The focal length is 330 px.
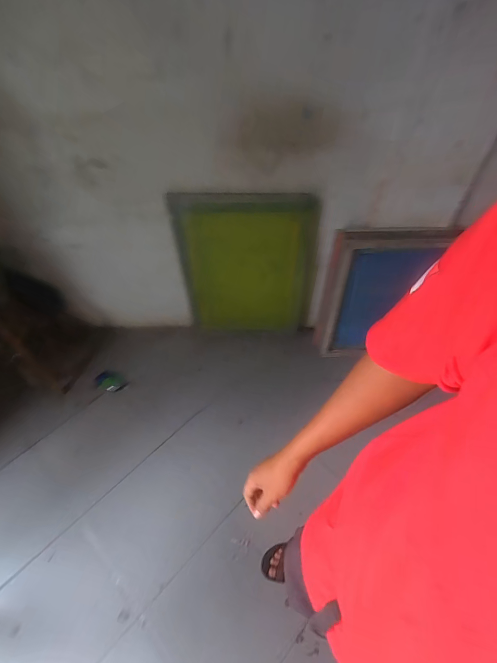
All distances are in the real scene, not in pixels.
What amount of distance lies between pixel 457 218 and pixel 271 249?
2.306 ft

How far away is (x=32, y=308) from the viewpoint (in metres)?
1.452

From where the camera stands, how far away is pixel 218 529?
3.897ft

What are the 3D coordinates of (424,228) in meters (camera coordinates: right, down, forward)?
(0.672, -0.395, 1.261)

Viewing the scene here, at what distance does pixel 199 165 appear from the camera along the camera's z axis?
1.258 metres

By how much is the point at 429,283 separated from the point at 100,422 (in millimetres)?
1467

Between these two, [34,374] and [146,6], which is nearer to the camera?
[146,6]

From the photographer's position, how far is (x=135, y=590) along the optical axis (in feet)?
3.558

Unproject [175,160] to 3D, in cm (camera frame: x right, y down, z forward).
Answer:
(-26.9, -63.4, 122.2)

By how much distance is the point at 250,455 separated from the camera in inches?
55.74

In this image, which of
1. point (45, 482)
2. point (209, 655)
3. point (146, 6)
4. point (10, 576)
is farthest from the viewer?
point (45, 482)

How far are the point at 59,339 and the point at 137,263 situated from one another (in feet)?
1.694

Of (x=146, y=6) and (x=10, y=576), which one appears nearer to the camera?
(x=146, y=6)

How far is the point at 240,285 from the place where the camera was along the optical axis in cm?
150.9

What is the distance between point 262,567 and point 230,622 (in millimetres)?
179

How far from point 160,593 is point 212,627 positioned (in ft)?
0.633

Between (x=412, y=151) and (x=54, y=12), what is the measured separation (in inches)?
43.30

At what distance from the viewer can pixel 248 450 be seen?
1.422 meters

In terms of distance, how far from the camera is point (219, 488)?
4.442ft

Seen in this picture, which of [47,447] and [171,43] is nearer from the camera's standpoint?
[171,43]

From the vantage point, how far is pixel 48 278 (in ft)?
4.744

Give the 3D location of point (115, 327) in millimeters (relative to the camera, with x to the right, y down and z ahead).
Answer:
(-667, -20, 1654)

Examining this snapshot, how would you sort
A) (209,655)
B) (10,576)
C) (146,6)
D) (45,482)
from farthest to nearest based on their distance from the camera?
(45,482) > (10,576) > (209,655) > (146,6)
